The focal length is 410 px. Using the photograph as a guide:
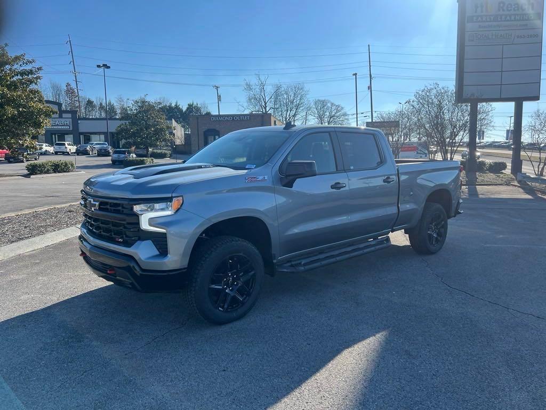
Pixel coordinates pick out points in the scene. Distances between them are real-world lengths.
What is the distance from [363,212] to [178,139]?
6705cm

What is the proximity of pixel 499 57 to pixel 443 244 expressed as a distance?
16.1 meters

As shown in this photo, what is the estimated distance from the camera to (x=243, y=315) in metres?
4.25

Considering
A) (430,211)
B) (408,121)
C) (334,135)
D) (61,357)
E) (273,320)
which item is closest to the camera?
(61,357)

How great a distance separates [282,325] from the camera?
163 inches

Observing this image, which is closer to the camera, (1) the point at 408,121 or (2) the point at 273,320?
(2) the point at 273,320

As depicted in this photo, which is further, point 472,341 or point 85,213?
point 85,213

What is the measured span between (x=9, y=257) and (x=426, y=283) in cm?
617

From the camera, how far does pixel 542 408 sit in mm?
2824

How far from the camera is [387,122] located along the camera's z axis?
34781mm

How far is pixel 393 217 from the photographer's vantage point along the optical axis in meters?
5.94

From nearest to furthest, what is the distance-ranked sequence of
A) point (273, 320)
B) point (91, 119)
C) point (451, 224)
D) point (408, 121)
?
point (273, 320), point (451, 224), point (408, 121), point (91, 119)

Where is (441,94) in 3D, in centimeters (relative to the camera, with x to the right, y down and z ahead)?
(972, -634, 2384)

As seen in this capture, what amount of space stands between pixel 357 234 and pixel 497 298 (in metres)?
1.79

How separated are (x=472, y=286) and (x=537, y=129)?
21175 mm

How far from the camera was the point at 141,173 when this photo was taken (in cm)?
425

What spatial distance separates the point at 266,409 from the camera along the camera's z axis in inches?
111

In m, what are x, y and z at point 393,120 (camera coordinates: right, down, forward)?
(10.69, -7.48, 36.62)

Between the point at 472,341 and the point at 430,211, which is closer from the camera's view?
the point at 472,341

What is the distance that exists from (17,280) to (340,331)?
167 inches

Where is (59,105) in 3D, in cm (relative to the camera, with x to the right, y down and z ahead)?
(-3178, -1480, 6159)

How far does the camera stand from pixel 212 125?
169ft

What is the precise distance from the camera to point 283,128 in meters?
5.22
